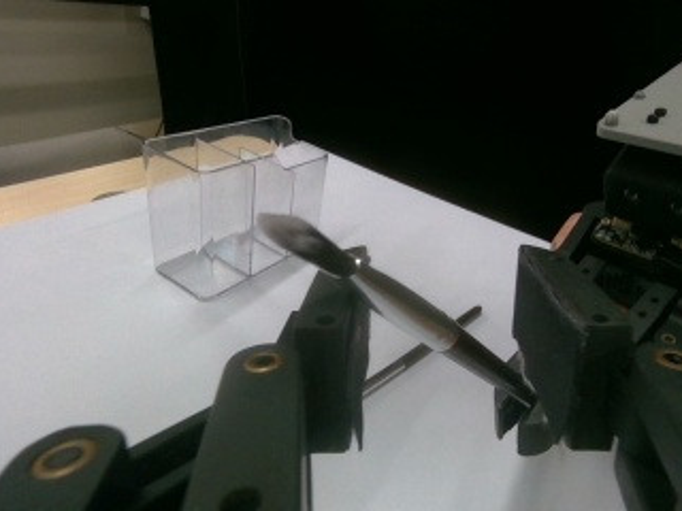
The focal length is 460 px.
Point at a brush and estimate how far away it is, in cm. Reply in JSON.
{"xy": [416, 314], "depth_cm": 8.5}
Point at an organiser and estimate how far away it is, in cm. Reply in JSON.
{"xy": [229, 201], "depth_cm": 30.4}
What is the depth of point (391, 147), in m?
1.03
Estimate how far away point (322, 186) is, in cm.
39.1
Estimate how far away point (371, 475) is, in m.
0.24
